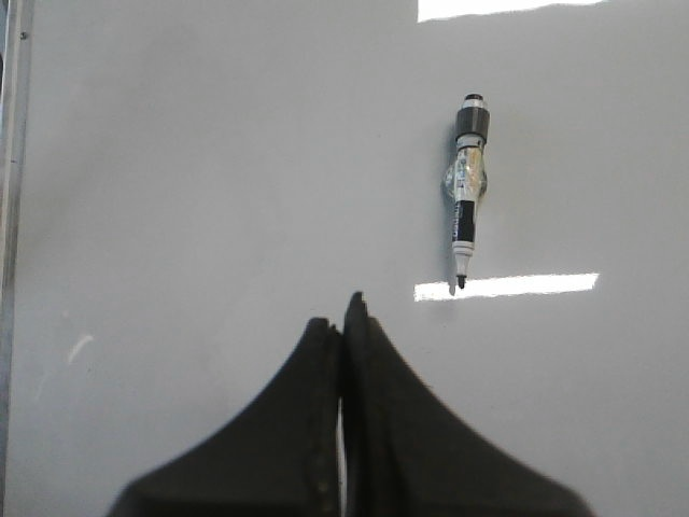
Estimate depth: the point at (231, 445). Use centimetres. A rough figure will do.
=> The camera is 7 centimetres from the point at (231, 445).
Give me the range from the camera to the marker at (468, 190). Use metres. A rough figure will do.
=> It's about 0.36 metres away.
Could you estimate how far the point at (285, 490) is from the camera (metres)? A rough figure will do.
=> Depth: 0.06 metres.
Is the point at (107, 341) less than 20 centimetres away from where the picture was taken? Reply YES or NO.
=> NO
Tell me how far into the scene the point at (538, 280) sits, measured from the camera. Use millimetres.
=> Depth: 363 millimetres.
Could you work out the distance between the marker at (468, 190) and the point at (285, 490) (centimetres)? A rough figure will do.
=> Best guess: 32 centimetres.
